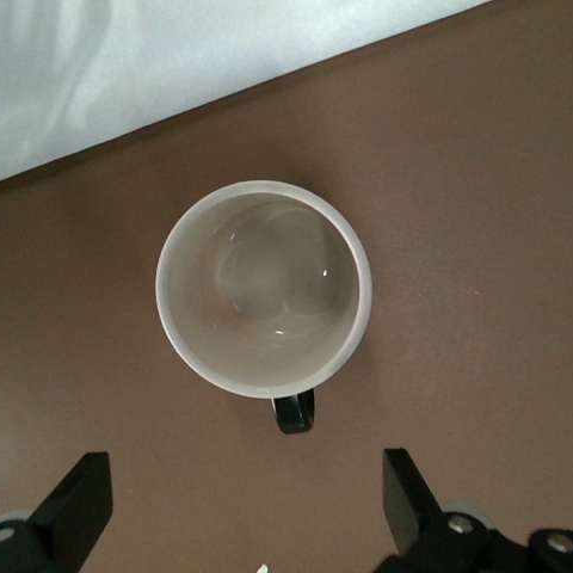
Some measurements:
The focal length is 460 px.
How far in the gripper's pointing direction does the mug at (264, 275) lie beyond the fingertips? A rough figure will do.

Estimated 129 millimetres.

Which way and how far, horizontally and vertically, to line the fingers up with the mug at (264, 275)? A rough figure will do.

Jog 3 millimetres to the right and 53 millimetres up.

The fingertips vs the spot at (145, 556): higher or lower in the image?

The fingertips are higher in the image.

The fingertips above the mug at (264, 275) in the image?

No.

